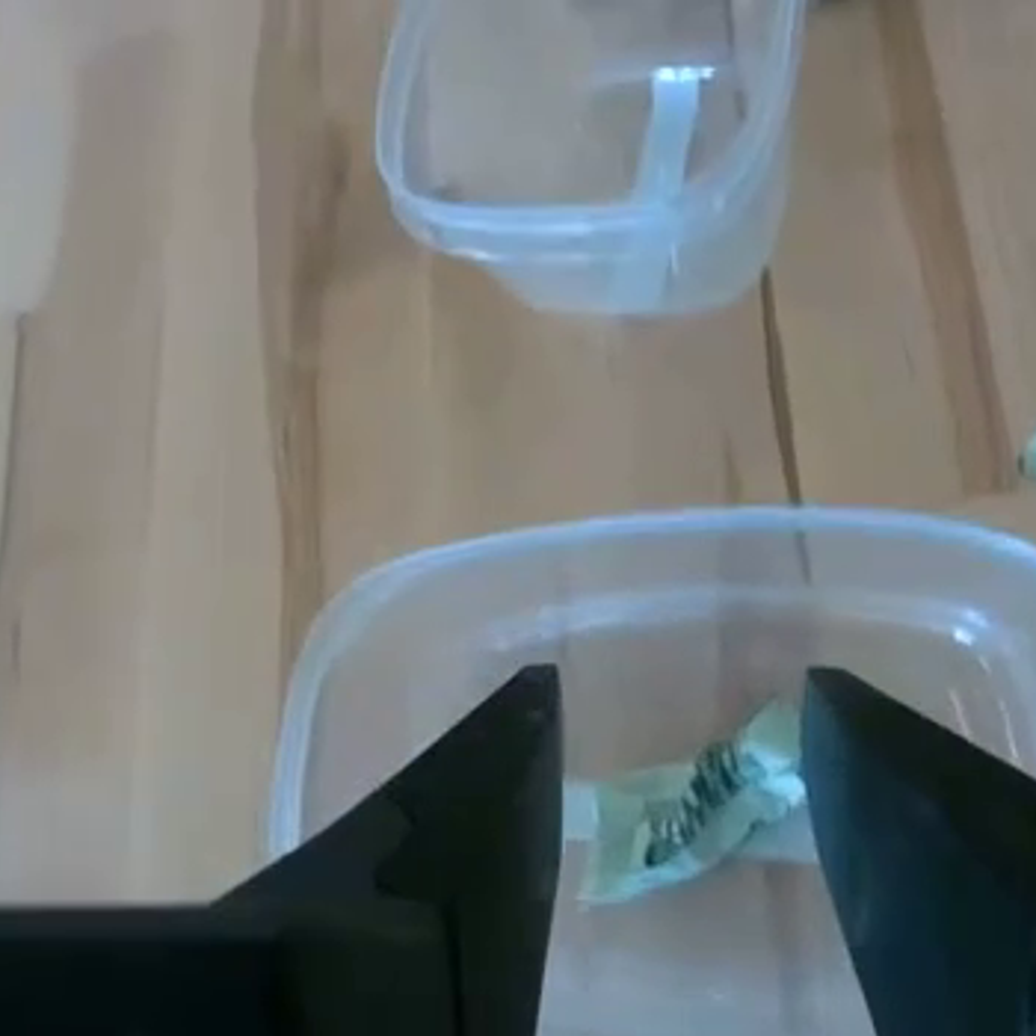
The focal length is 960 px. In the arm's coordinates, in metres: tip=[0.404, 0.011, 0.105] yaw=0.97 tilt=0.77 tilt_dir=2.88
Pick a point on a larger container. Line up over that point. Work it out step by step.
Larger container: at (711, 605)
Going straight down, the gripper lands at: (787, 790)
Error right in the image ≈ -0.014 m
Error up in the image ≈ 0.039 m
Image right, in the arm's axes = (cos(yaw), sin(yaw)) = (cos(0.97), sin(0.97)) = (0.565, 0.825)
Image up, in the arm's axes = (-sin(yaw), cos(yaw)) = (-0.825, 0.565)
Move = error right · image right + error up · image up = -0.014 · (0.565, 0.825) + 0.039 · (-0.825, 0.565) = (-0.040, 0.010) m
Goal = tip + move = (0.404, 0.011) + (-0.040, 0.010) = (0.364, 0.021) m
Distance to move = √((-0.040)² + 0.010²) = 0.041 m
Lined up to begin with (within 0.02 m)? 0.041 ≥ 0.02, so no
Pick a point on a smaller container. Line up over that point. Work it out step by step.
Smaller container: at (587, 149)
Going straight down, the gripper lands at: (787, 790)
Error right in the image ≈ -0.038 m
Error up in the image ≈ 0.161 m
Image right, in the arm's axes = (cos(yaw), sin(yaw)) = (cos(0.97), sin(0.97)) = (0.565, 0.825)
Image up, in the arm's axes = (-sin(yaw), cos(yaw)) = (-0.825, 0.565)
Move = error right · image right + error up · image up = -0.038 · (0.565, 0.825) + 0.161 · (-0.825, 0.565) = (-0.154, 0.060) m
Goal = tip + move = (0.404, 0.011) + (-0.154, 0.060) = (0.250, 0.071) m
Distance to move = √((-0.154)² + 0.060²) = 0.165 m
Lined up to begin with (within 0.02 m)? 0.165 ≥ 0.02, so no
